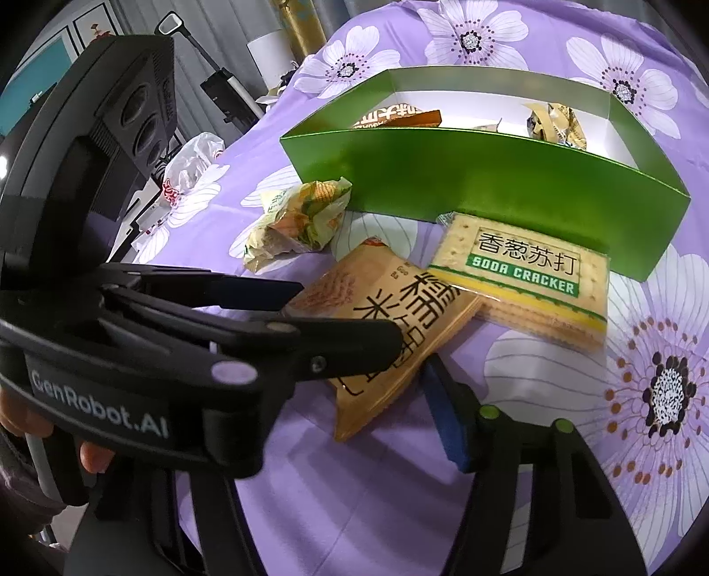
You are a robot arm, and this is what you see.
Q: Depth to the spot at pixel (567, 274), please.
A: 4.2 in
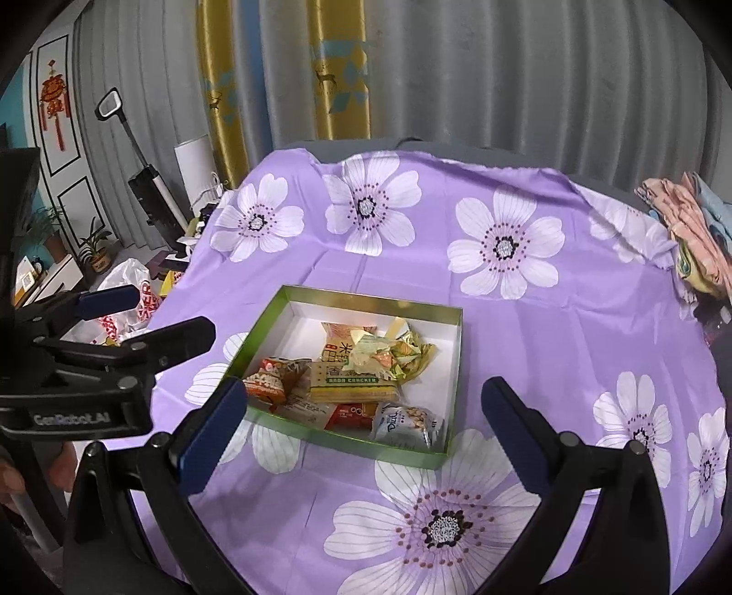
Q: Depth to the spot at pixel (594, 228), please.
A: 15.6 in
